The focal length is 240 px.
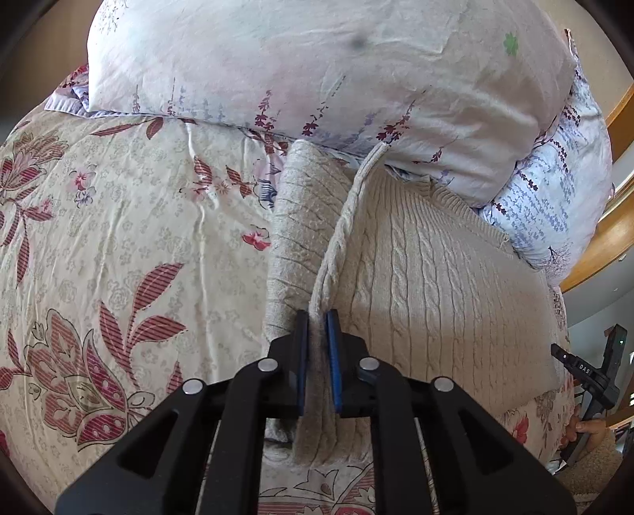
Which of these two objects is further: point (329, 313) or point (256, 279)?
point (256, 279)

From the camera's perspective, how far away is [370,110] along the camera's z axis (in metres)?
0.156

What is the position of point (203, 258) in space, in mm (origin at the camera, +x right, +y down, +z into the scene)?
(-64, 0, 129)

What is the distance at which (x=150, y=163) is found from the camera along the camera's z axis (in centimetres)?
13.9

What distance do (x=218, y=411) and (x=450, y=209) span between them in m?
0.303

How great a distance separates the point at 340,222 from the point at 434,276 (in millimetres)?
84

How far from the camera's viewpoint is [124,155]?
0.437 ft

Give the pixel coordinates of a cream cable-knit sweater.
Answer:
(436,286)

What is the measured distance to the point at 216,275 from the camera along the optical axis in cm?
12.9

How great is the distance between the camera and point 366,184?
0.544 feet

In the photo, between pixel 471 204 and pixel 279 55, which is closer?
pixel 279 55

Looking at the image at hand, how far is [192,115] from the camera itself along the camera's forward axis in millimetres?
160

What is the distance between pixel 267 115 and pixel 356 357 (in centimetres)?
17.5

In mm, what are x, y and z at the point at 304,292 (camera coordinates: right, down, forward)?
(-6, 17, 125)

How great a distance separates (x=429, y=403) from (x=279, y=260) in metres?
0.100

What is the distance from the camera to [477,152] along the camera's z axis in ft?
0.636

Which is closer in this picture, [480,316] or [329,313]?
[329,313]

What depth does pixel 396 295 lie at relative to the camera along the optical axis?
14.7cm

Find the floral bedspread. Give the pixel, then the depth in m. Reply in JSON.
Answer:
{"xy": [118, 245], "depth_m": 0.110}

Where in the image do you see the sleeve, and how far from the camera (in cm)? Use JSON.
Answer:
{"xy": [301, 221], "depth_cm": 14.2}
